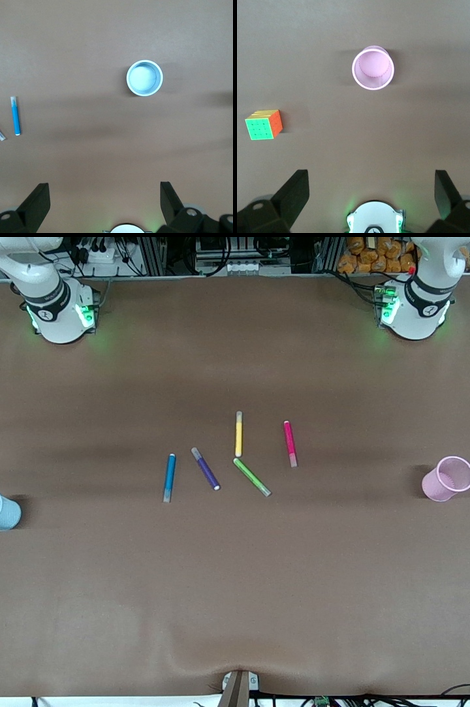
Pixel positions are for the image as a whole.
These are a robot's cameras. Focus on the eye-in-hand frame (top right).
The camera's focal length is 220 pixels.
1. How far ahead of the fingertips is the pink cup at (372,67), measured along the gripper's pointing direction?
The pink cup at (372,67) is 399 millimetres ahead.
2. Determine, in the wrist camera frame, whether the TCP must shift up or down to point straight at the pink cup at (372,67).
Up, in the camera frame.
